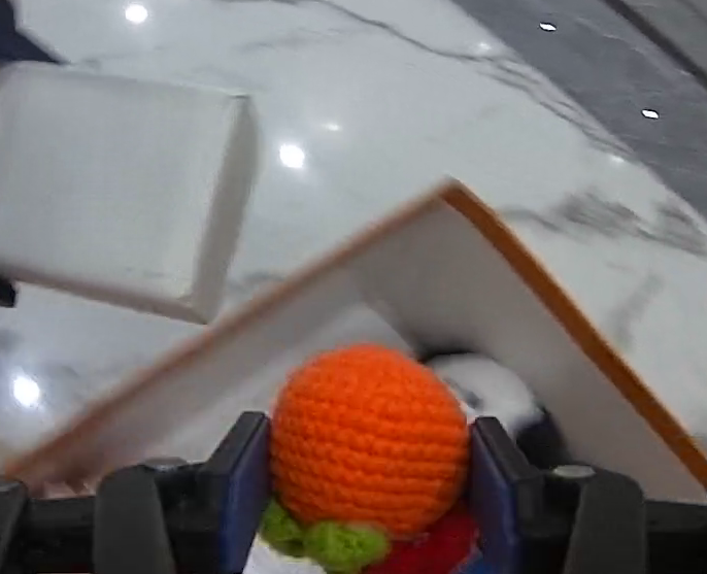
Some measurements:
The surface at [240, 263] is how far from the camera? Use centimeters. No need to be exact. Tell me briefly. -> About 44 cm.
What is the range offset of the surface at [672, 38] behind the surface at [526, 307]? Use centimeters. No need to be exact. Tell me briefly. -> 103 cm, approximately.
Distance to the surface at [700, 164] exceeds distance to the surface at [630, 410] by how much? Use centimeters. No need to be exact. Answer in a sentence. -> The surface at [700, 164] sits 89 cm further back.
